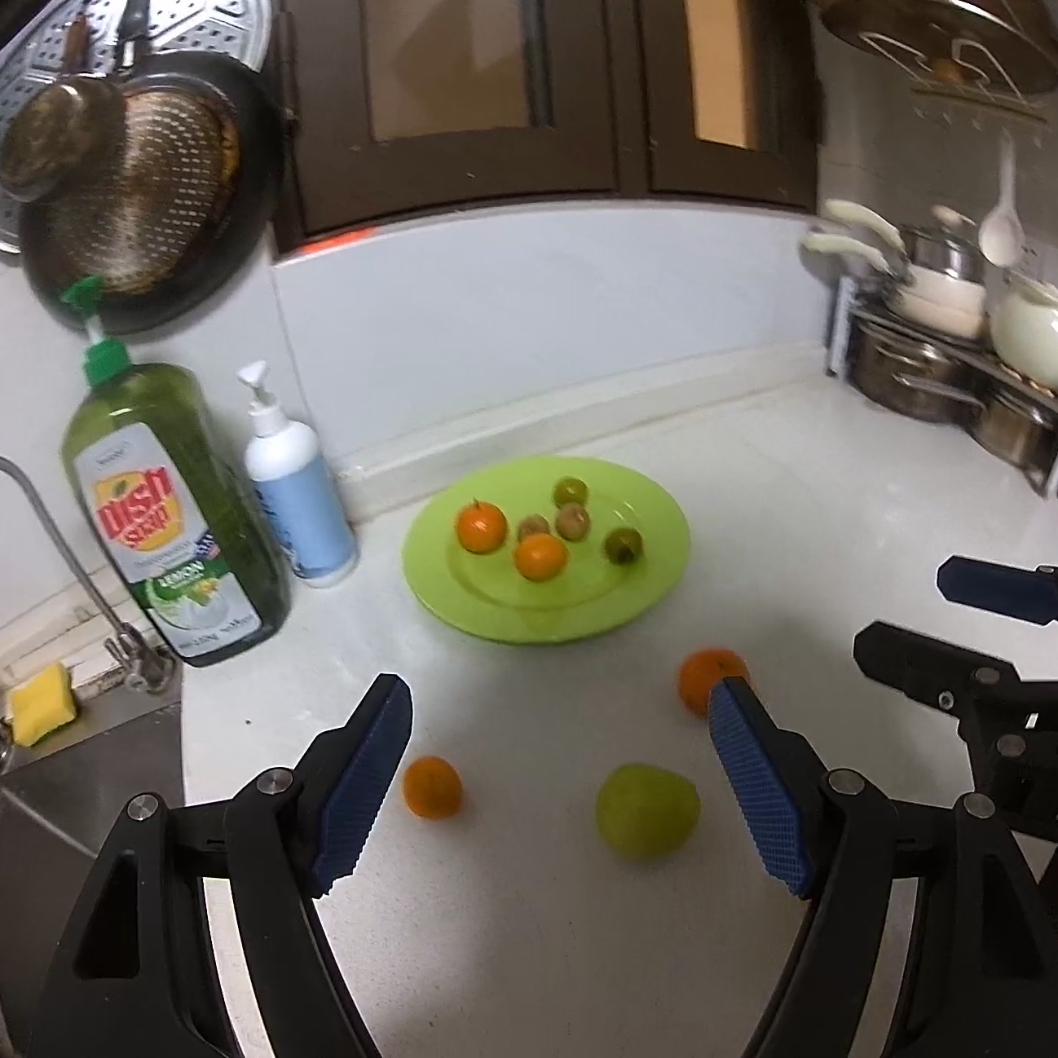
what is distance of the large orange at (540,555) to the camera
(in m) Close to 0.356 m.
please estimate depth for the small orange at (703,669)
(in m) 0.267 m from the camera.
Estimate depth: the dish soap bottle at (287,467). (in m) It's roughly 0.311 m from the lens.
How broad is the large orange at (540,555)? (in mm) Best guess: 36 mm.
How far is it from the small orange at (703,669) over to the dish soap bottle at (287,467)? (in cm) Just about 30.2 cm.
